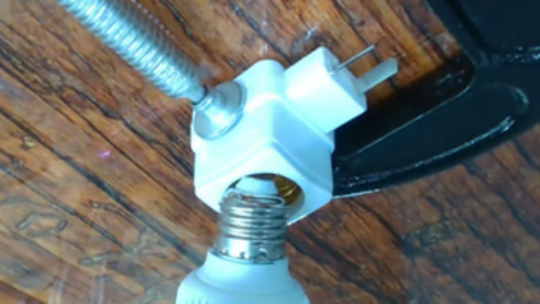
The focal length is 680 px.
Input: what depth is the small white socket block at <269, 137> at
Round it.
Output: about 24 cm
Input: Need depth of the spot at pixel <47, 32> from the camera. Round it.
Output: about 25 cm
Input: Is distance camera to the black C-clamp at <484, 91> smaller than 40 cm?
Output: yes
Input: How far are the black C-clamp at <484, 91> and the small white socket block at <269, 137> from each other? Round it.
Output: about 8 cm
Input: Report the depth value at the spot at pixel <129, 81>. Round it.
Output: about 27 cm
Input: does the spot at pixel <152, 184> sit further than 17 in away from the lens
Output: no
